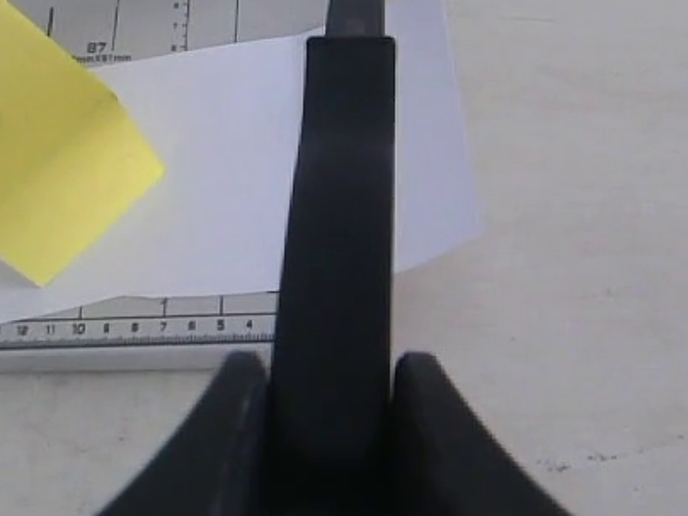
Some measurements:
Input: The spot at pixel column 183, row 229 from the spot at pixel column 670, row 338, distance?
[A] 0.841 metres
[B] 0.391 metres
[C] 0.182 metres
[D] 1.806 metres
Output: [C]
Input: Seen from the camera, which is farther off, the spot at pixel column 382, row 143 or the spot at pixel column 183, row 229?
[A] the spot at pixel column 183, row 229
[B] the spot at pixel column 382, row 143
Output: [A]
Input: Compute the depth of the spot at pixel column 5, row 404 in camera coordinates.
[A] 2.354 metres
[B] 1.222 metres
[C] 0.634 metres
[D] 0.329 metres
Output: [D]
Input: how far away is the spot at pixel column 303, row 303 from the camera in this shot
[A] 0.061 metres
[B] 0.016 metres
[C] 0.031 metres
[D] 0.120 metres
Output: [D]
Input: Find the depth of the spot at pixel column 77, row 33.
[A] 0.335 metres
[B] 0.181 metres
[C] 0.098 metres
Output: [A]
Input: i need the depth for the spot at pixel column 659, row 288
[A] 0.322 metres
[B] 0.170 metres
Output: [A]
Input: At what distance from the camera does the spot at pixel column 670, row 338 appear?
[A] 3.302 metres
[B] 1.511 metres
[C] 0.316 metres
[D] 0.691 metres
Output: [C]
